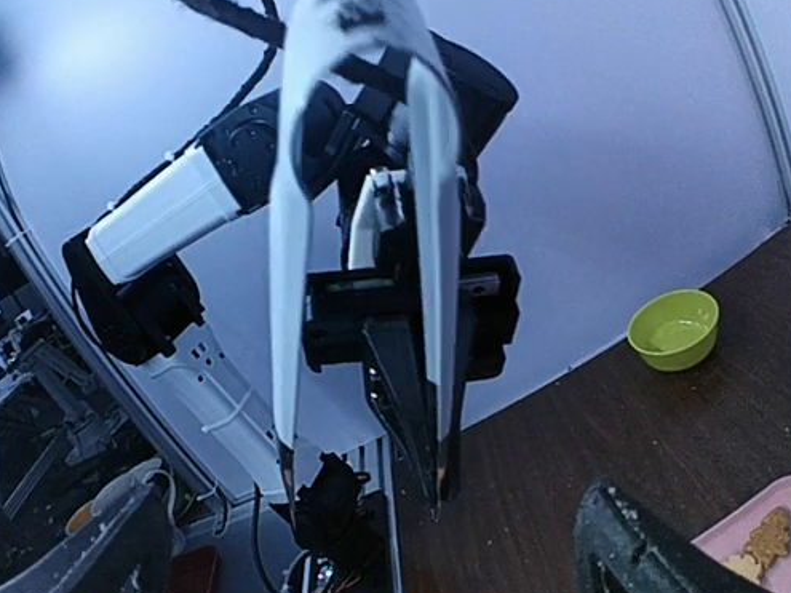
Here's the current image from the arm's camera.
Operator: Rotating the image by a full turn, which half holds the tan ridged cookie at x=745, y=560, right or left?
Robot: right
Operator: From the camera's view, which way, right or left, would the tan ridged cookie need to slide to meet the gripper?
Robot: left
